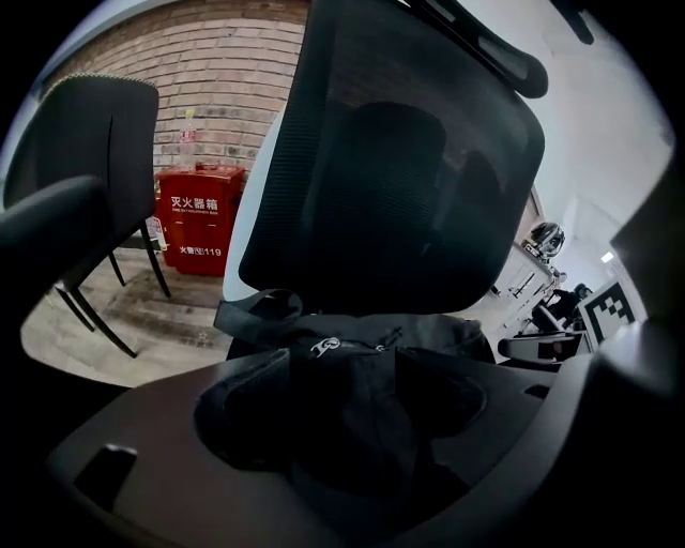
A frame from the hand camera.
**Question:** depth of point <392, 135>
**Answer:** ~14.6 cm.

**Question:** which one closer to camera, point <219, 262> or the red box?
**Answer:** The red box.

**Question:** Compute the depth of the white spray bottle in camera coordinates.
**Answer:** I can't answer that: there isn't a white spray bottle in the photo.

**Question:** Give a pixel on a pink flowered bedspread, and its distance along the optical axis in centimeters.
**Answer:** I can't find the pink flowered bedspread in this picture.

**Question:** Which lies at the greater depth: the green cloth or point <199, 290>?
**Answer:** I don't see the green cloth anywhere in the frame.

